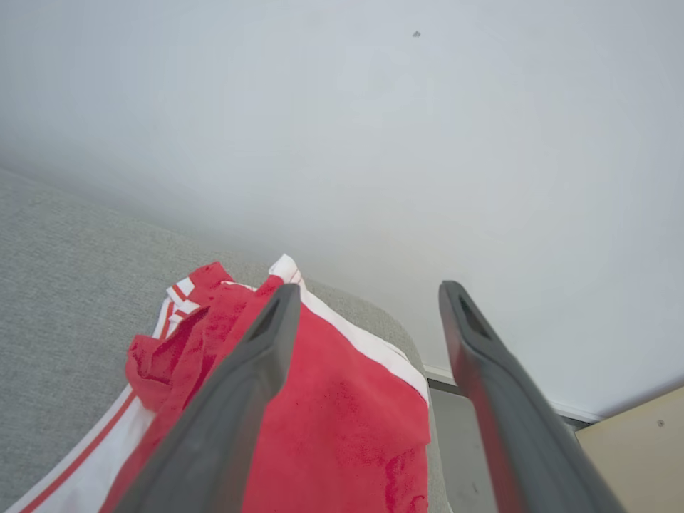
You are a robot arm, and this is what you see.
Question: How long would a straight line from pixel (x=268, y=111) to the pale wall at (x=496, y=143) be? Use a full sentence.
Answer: A string stretched from pixel (x=268, y=111) to the pale wall at (x=496, y=143) would measure 240mm.

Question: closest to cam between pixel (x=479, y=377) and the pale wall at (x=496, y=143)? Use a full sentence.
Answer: Checking pixel (x=479, y=377) against the pale wall at (x=496, y=143), the one with less depth is pixel (x=479, y=377).

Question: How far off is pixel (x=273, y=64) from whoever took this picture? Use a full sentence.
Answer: From the viewpoint of this photo, pixel (x=273, y=64) is 348mm away.

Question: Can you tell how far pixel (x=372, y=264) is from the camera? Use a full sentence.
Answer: Pixel (x=372, y=264) lies at roughly 486mm from the camera.

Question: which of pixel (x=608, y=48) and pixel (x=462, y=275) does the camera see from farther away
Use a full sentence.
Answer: Out of pixel (x=608, y=48) and pixel (x=462, y=275), the one further from the camera is pixel (x=462, y=275).

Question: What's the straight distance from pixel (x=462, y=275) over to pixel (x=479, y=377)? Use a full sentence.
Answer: The straight-line distance between pixel (x=462, y=275) and pixel (x=479, y=377) is 435mm.

